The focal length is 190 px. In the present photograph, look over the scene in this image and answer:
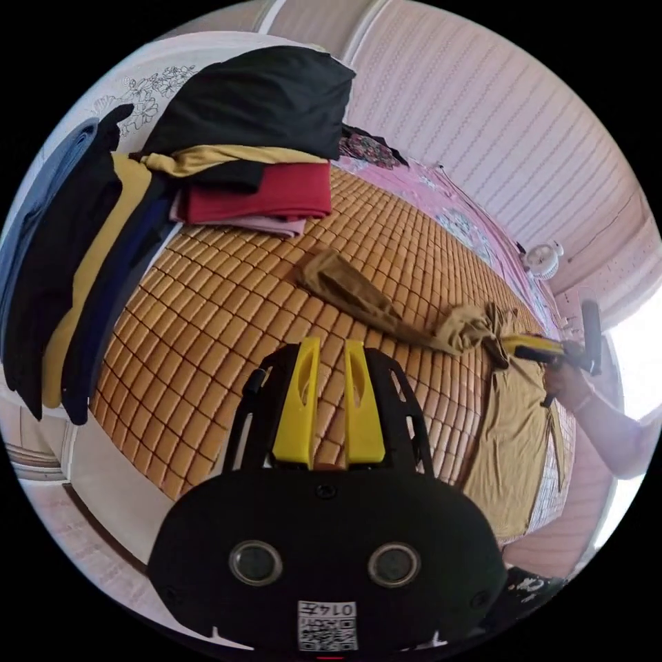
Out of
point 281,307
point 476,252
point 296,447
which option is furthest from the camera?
point 476,252

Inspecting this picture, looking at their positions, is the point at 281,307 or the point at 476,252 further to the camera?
the point at 476,252

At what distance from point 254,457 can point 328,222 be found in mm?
390

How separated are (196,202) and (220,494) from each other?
305mm

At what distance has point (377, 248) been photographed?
34.7 centimetres

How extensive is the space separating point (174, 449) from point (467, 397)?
427 mm

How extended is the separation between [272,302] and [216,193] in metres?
0.175

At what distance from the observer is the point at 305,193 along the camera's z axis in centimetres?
24.1

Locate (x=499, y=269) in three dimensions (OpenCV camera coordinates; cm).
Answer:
(68.1, -28.3, 59.1)

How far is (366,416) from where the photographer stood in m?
0.074

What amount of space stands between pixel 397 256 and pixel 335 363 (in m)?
0.260

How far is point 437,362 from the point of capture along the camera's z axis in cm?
28.5

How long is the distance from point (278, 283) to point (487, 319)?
477mm

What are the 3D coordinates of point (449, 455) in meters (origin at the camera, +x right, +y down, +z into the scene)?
(0.176, 0.177, 0.232)

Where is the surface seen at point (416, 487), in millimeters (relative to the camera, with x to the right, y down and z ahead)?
(25, 44, 45)

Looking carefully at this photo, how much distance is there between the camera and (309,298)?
25.9 centimetres

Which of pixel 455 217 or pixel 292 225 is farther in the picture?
pixel 455 217

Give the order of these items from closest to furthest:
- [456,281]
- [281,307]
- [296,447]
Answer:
[296,447] < [281,307] < [456,281]

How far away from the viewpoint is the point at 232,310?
0.222 metres

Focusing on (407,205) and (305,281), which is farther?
(407,205)

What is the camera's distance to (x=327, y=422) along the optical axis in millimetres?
206

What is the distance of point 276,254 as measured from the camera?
0.902 feet

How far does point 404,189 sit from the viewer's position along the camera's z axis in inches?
22.08
